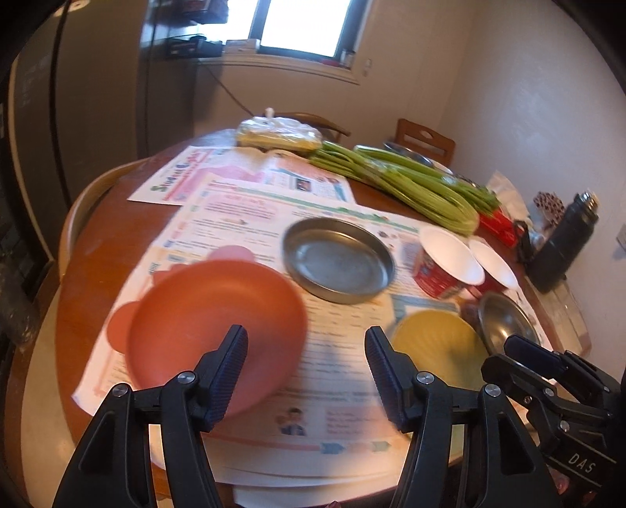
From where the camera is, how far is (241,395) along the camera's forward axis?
0.489ft

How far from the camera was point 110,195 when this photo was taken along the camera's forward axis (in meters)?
0.293

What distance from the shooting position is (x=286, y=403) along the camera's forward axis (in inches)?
6.43

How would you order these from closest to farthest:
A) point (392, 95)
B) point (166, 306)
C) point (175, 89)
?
point (166, 306), point (175, 89), point (392, 95)

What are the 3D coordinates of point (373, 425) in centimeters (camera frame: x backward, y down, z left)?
(-16.0, 12.7, -5.1)

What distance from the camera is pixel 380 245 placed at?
0.309 m

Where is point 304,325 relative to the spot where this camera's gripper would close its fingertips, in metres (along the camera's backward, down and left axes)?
(-0.060, 0.012, 0.004)

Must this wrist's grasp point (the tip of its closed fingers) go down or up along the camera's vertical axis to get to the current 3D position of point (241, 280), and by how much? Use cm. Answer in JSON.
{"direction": "up", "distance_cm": 2.3}

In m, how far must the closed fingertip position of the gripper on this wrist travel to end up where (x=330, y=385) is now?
0.082

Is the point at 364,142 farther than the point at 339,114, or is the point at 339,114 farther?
the point at 364,142

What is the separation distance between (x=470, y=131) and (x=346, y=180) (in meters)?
1.155

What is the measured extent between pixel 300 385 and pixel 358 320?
9.2 cm

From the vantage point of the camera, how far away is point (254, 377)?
163 mm

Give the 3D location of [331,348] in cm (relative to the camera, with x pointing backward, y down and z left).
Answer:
(-20.8, 7.2, -2.0)

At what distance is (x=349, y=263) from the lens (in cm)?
29.4

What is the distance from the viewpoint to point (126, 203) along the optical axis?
0.284 m

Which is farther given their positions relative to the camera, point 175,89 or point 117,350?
point 175,89

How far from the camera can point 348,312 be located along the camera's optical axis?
0.792 ft

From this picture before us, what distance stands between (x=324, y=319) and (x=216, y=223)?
0.182m

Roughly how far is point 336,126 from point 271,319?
129.5cm

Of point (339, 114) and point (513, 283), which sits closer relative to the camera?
point (513, 283)

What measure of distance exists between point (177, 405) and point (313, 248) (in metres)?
0.253

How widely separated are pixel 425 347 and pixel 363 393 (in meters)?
0.082

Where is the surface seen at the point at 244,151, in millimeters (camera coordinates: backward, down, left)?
(-480, -261, 144)

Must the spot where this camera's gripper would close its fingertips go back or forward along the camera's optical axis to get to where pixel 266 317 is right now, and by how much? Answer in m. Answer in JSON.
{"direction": "forward", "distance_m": 0.073}

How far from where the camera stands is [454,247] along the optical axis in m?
0.307

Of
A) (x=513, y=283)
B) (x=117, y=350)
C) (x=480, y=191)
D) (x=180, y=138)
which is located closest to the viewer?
(x=117, y=350)
